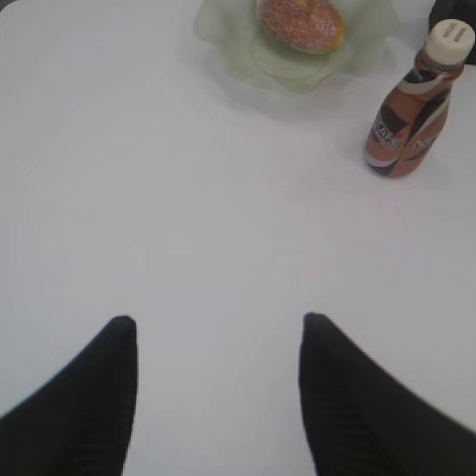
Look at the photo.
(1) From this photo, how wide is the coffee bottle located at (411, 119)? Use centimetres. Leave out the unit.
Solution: 4.6
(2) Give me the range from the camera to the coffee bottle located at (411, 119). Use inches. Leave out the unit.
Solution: 16.5
